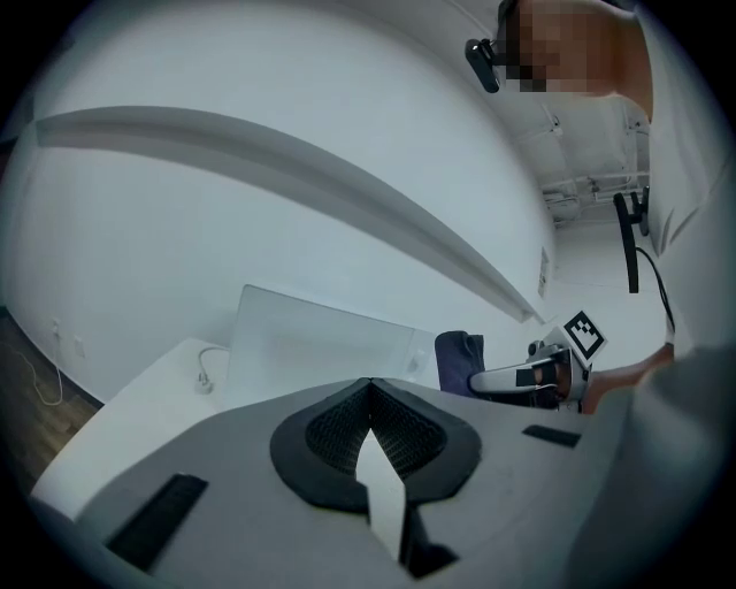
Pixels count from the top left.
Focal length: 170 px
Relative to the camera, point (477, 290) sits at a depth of 1163 mm.
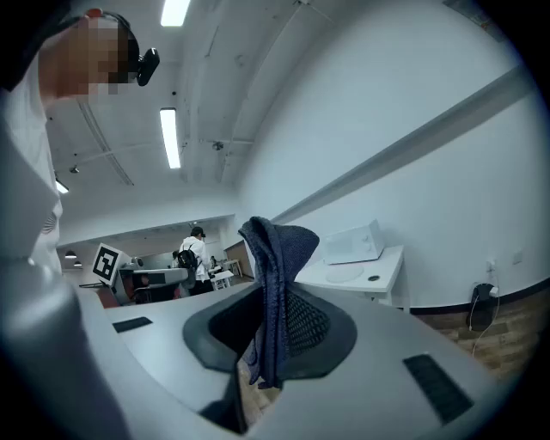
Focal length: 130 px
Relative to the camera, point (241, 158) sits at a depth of 2896 mm.
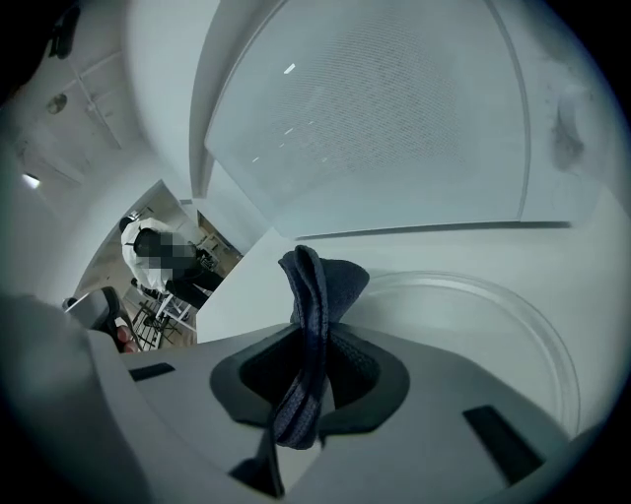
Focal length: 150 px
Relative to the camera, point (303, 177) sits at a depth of 167 mm.
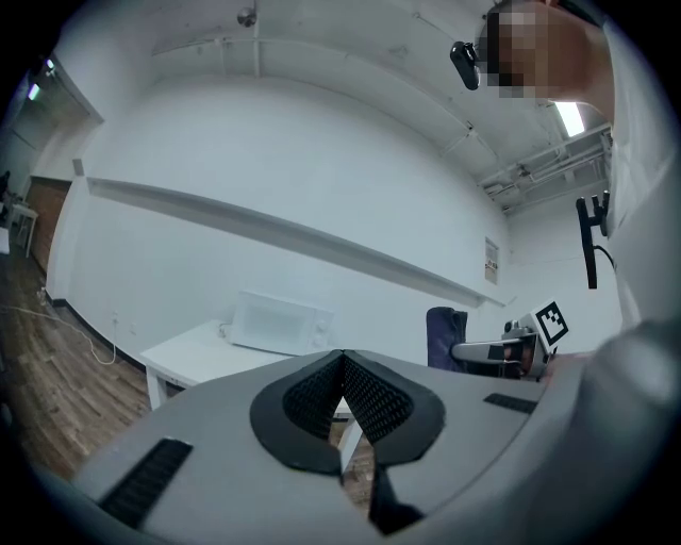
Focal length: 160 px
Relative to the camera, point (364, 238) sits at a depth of 1135 mm.
